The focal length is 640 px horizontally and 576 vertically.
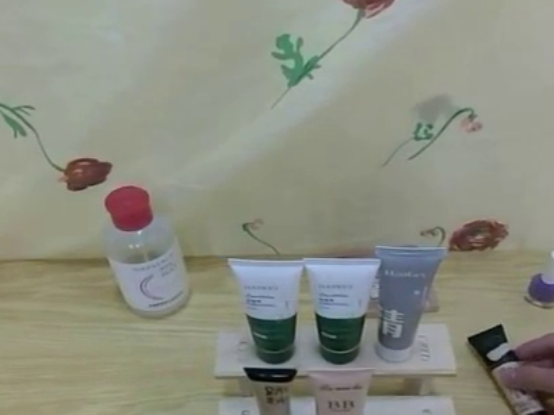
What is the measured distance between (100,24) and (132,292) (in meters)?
0.316

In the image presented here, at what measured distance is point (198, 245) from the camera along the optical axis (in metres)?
0.781

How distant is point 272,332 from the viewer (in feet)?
1.677

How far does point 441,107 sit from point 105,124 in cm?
32.3

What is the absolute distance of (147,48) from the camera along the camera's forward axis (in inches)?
21.92

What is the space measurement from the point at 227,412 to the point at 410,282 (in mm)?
214

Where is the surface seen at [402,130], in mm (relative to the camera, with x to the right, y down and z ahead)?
(123, -83, 637)

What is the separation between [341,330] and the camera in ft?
1.682

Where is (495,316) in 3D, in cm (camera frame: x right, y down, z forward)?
(23.7, 13.1, 69.8)

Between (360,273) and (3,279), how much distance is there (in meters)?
0.524

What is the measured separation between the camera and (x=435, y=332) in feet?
1.834

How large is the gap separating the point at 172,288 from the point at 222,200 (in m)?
0.122

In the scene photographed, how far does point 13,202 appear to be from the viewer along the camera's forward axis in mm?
724

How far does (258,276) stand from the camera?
0.467 meters

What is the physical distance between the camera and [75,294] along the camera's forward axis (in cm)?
76.8

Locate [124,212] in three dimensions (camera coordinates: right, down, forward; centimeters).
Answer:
(-14.7, 0.6, 61.2)

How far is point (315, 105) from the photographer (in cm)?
60.7
